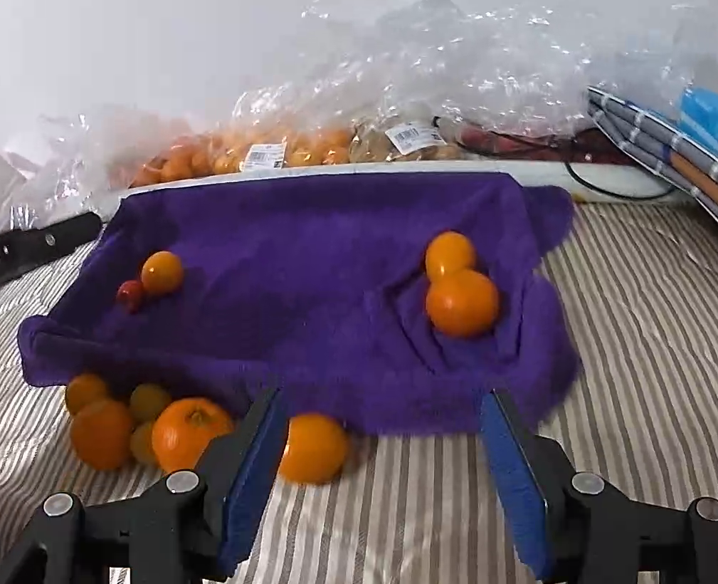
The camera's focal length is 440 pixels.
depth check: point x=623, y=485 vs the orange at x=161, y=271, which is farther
the orange at x=161, y=271
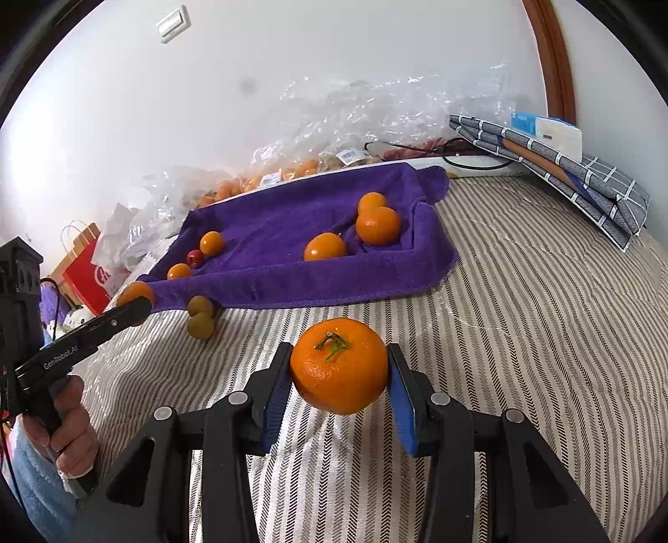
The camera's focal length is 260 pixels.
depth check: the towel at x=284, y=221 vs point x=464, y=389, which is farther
the towel at x=284, y=221
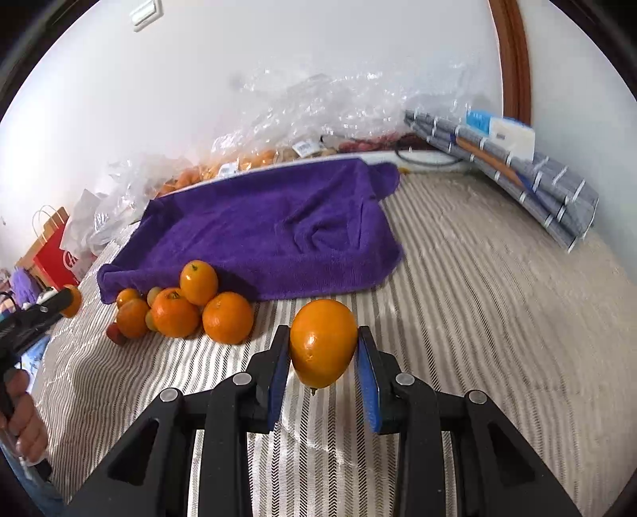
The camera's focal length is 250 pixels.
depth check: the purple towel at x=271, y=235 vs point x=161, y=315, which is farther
the purple towel at x=271, y=235
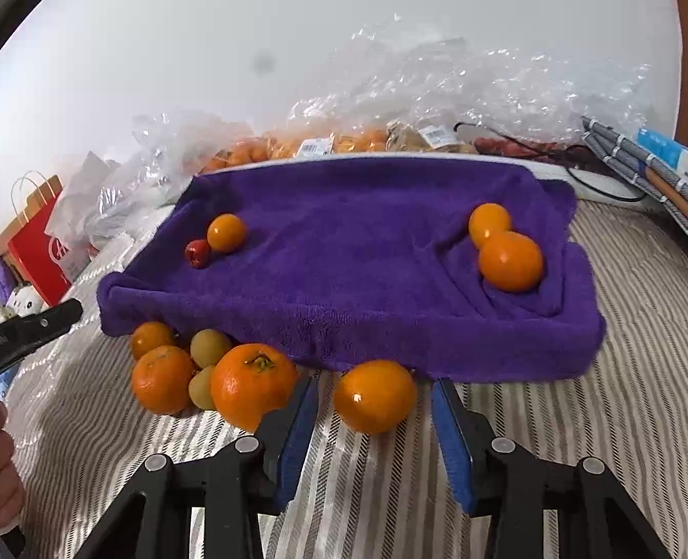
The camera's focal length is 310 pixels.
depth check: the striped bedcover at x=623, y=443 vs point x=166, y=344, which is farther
point x=166, y=344
